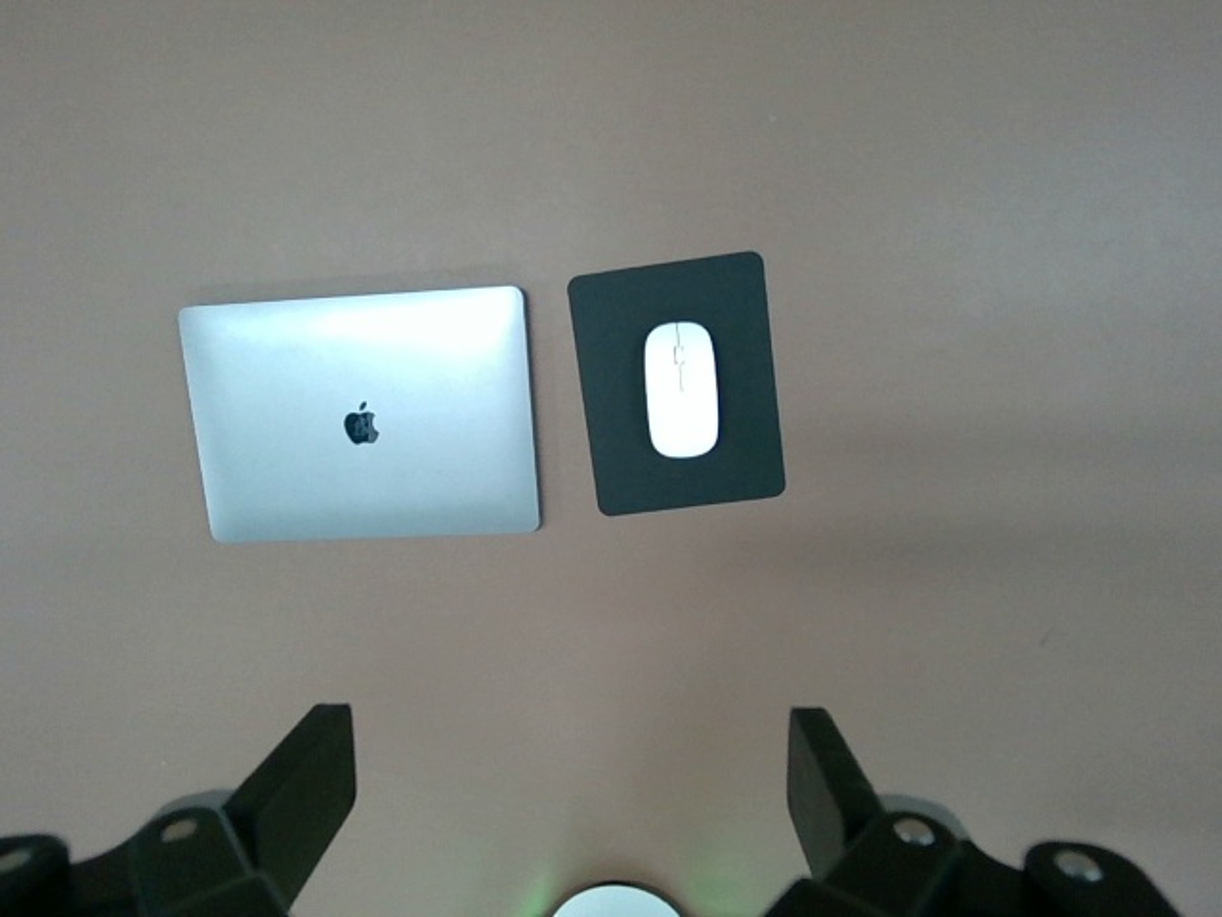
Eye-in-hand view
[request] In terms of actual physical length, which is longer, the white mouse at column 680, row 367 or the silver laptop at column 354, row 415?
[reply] the silver laptop
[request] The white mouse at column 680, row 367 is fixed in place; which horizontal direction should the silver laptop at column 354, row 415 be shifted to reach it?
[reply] right
